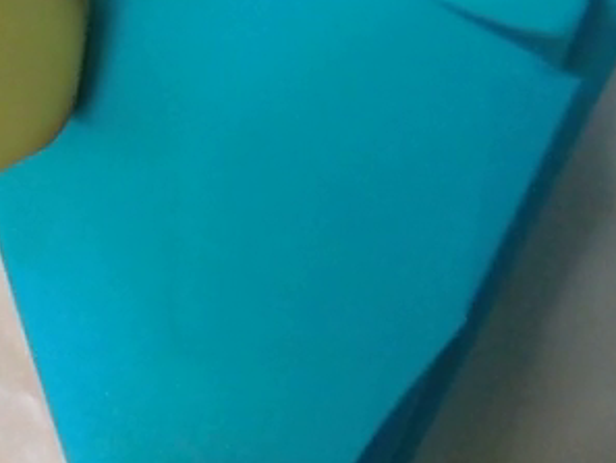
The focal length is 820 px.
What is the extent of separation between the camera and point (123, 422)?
84 millimetres

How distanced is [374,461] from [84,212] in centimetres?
3.8

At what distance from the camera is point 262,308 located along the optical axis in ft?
0.237

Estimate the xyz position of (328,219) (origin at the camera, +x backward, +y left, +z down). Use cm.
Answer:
(-6.7, -0.2, -0.1)

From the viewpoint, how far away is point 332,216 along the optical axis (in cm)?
6.7

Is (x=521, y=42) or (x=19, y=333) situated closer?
(x=521, y=42)

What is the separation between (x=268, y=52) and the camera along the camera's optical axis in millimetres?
67

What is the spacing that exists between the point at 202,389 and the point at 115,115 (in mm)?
27

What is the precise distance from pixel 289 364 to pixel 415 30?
0.029 meters

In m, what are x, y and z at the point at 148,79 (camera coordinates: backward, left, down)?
(-0.074, 0.014, -0.014)

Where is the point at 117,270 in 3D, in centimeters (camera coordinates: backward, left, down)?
(-8.0, 1.9, 0.4)

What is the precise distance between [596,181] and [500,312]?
0.012m

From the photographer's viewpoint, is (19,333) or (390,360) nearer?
(390,360)

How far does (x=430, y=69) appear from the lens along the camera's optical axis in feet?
0.201

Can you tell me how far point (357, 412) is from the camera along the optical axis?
0.070 m

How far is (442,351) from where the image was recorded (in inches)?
2.58

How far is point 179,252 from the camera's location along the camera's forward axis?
7.6 cm

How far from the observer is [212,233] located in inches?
2.89

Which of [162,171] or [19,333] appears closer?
[162,171]
